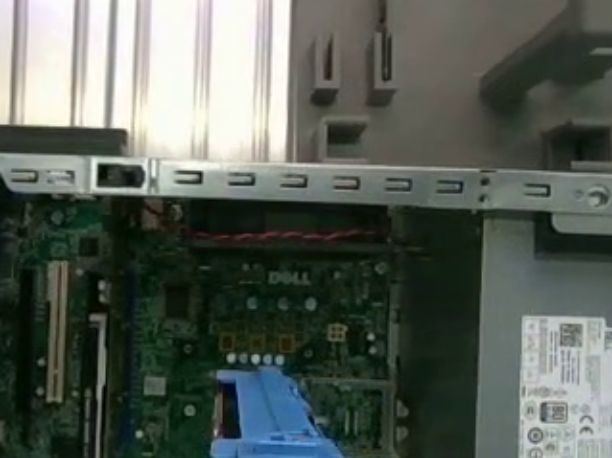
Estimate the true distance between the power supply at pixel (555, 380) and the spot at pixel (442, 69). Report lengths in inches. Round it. 9
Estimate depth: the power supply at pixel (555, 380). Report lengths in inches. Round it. 14
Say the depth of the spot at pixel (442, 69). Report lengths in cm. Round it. 51
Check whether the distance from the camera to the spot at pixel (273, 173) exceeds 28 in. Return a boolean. False
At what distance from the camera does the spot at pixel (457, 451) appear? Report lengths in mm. 362
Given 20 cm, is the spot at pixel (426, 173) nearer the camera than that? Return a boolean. False
